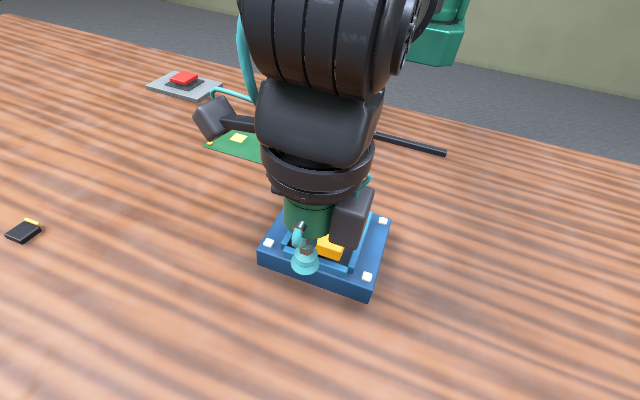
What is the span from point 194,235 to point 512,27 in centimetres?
377.2

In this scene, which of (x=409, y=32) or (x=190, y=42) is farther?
(x=190, y=42)

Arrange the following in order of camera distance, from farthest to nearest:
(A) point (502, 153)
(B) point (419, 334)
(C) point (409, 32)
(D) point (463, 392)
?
(A) point (502, 153) > (B) point (419, 334) > (D) point (463, 392) > (C) point (409, 32)

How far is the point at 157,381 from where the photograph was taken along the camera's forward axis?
0.888 feet

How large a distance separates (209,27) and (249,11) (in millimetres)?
4003

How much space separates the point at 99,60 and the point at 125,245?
58.0 centimetres

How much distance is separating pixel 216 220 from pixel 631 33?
159.62 inches

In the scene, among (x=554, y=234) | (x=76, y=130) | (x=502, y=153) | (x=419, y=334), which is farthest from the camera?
(x=502, y=153)

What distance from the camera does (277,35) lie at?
0.431 ft

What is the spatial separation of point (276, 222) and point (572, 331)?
13.32 inches

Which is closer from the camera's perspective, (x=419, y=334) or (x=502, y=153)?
(x=419, y=334)

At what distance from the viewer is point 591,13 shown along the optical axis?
285.5 cm

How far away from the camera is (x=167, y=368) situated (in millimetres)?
279

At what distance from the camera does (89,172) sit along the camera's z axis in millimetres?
451

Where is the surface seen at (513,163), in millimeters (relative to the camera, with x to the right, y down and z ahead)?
(343, -65, 573)

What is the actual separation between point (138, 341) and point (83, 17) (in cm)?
433.1

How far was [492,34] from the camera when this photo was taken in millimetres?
3188

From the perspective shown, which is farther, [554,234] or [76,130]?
[76,130]

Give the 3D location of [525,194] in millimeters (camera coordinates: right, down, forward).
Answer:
(324, -9, 510)

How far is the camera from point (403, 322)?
33.1cm

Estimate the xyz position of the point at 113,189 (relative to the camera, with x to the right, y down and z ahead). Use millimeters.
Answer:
(-275, -14, 431)

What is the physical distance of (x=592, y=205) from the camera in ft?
1.657

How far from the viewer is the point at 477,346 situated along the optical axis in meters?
0.319
